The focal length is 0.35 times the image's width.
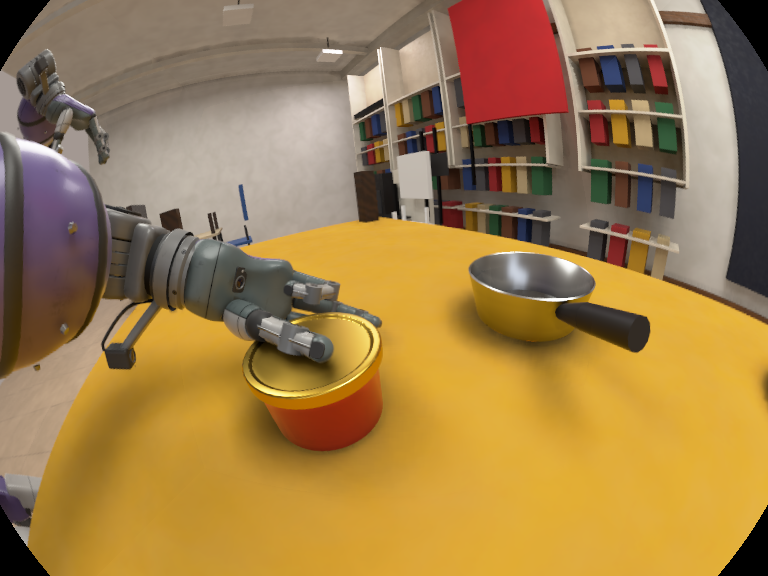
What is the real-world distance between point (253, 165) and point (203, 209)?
1.320 m

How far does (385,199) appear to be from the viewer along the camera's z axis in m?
3.371

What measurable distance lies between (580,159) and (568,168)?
66.7cm

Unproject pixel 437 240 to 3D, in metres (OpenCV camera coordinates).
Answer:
(0.129, -0.115, 0.625)

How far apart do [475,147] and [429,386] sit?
121.38 inches

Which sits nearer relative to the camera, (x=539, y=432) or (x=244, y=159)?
(x=539, y=432)

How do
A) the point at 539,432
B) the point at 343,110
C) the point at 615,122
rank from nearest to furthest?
1. the point at 539,432
2. the point at 615,122
3. the point at 343,110

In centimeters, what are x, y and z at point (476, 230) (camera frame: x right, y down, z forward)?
(108.6, -67.5, 294.2)

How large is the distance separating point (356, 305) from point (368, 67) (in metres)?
6.017

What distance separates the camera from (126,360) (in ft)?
0.438

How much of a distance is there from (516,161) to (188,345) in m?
2.720

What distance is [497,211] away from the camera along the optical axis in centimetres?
252.3

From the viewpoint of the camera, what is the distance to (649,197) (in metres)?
1.159

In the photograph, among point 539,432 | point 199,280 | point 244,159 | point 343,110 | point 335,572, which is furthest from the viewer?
point 343,110

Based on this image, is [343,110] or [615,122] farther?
[343,110]

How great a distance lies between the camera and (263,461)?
0.448 ft

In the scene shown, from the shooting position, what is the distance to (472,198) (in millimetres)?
3368

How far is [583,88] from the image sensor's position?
54.57 inches

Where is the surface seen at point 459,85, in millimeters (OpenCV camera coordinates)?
(837, -2246, 2267)

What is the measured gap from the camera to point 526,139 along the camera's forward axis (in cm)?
195.4

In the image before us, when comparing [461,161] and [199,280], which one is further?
[461,161]

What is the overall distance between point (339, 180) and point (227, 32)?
3.910 metres

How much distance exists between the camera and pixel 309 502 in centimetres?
11.1
